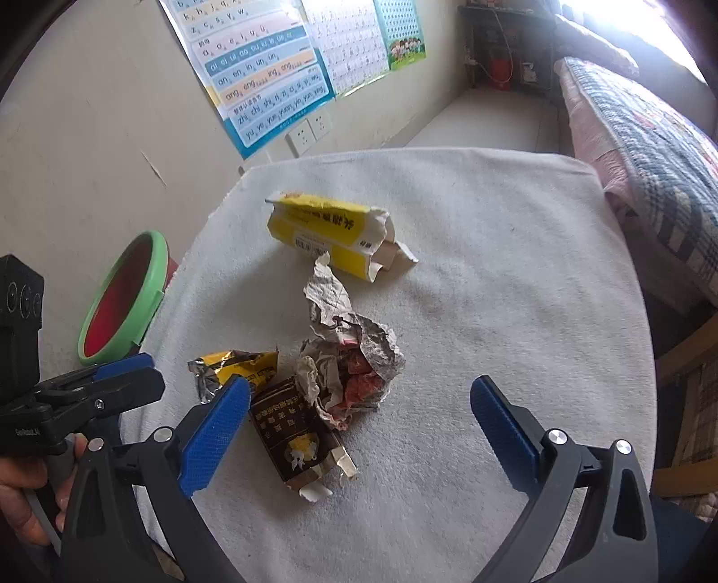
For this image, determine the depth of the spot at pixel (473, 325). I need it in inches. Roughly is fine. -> Depth: 8 in.
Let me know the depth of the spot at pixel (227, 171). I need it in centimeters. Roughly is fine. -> Roughly 56 cm from the viewpoint.
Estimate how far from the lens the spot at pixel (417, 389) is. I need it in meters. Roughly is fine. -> 0.18 m or so.
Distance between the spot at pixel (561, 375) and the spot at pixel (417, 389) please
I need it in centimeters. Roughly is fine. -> ~11 cm
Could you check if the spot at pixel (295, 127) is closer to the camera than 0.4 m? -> no
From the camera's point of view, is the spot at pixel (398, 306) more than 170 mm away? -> yes
